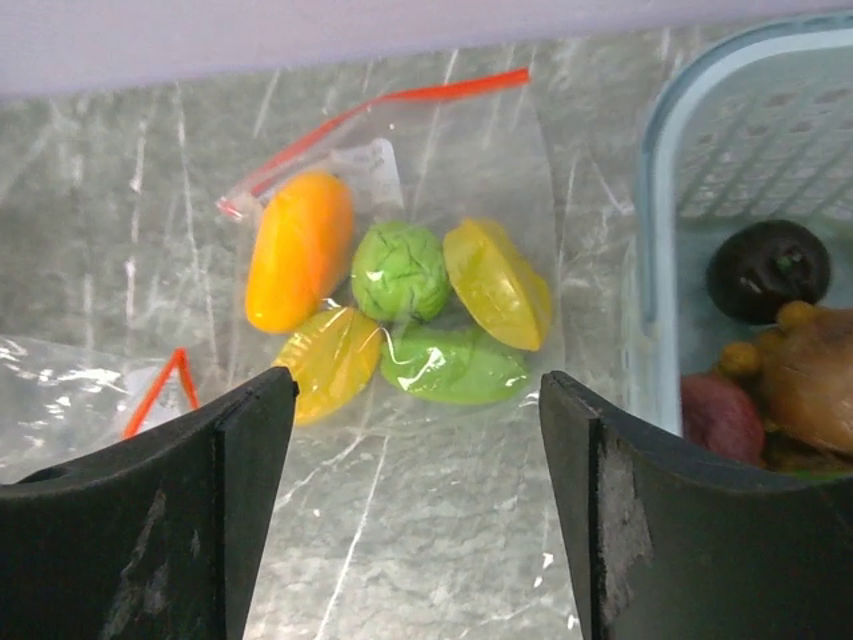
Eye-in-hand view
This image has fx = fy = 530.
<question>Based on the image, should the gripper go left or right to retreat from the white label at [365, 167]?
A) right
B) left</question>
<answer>A) right</answer>
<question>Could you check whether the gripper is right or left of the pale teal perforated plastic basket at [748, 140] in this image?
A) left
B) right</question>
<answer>A) left</answer>
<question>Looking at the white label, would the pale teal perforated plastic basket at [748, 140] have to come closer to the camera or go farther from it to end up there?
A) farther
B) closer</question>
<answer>A) farther</answer>
